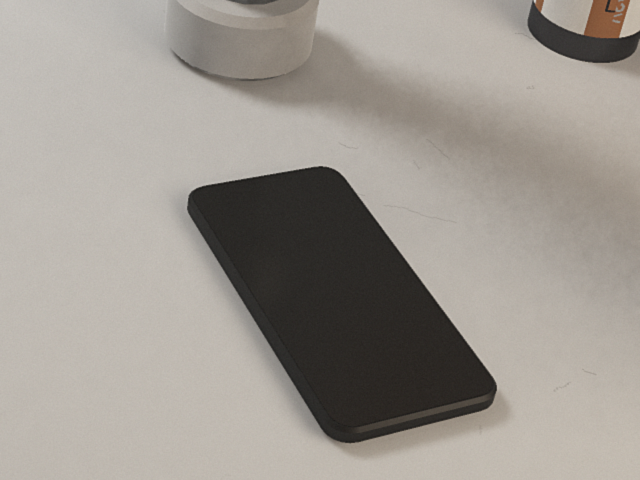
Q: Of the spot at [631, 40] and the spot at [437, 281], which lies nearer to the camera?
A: the spot at [437, 281]
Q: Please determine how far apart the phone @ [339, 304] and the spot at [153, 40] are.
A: 8.2 in
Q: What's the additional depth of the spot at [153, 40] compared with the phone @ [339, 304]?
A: 5.7 in
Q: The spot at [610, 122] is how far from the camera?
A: 30.4 in
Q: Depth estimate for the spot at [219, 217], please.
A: 25.9 in
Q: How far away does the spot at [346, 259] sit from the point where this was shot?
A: 25.6 in
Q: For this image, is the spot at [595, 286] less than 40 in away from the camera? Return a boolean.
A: true
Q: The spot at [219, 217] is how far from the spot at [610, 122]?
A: 8.6 in
